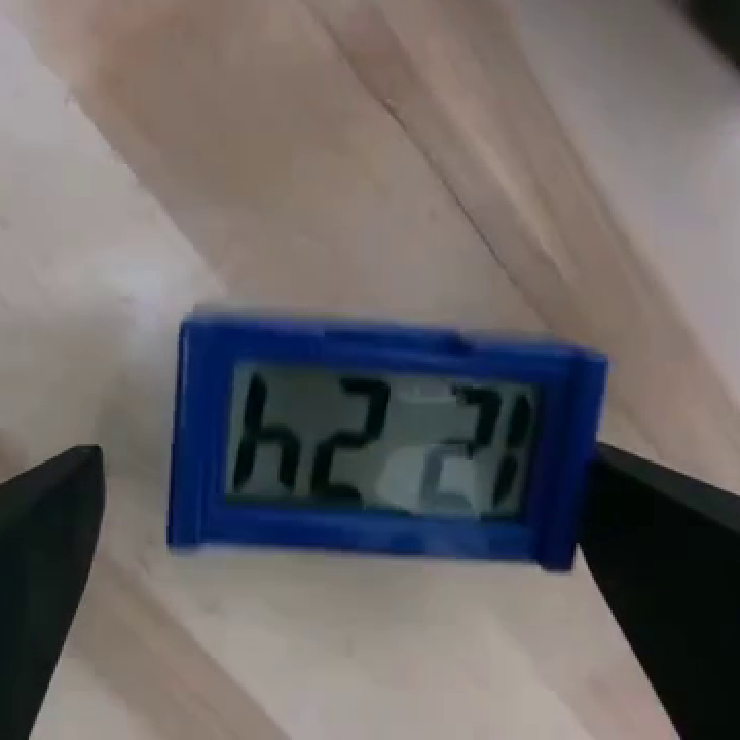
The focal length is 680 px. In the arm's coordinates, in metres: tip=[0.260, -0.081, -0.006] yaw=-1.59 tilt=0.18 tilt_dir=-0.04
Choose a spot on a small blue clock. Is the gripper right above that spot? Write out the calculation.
Small blue clock: at (379, 436)
Going straight down, the gripper lands at: (353, 480)
Gap right in the picture ≈ 0.003 m
Gap up in the picture ≈ 0.010 m
Picture right, in the arm's axes = (cos(yaw), sin(yaw)) = (cos(-1.59), sin(-1.59)) = (-0.019, -1.000)
Picture up, in the arm's axes = (-sin(yaw), cos(yaw)) = (1.000, -0.019)
Move = gap right * picture right + gap up * picture up = 0.003 * (-0.019, -1.000) + 0.010 * (1.000, -0.019) = (0.010, -0.003) m
Target = tip + move = (0.260, -0.081) + (0.010, -0.003) = (0.270, -0.084) m
Length of the move = sqrt(0.010^2 + (-0.003)^2) = 0.010 m
Lined up (within 0.02 m)? 0.010 < 0.02, so yes
